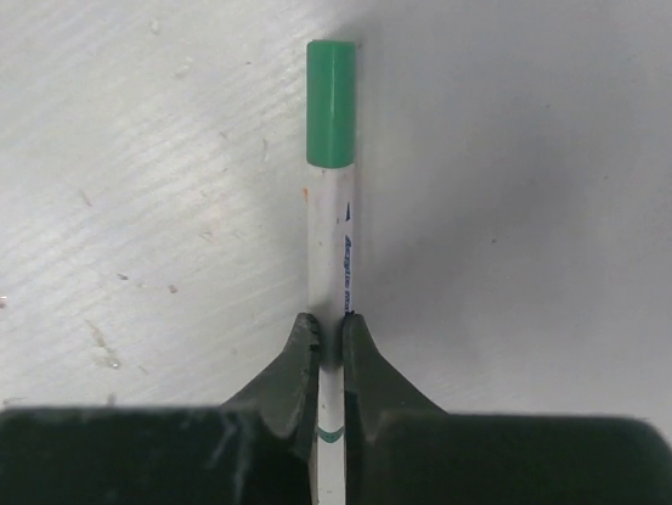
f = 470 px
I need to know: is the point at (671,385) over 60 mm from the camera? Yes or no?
yes
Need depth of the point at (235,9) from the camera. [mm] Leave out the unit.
122
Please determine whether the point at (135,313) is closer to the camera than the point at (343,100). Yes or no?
no
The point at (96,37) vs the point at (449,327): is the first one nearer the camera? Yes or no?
yes
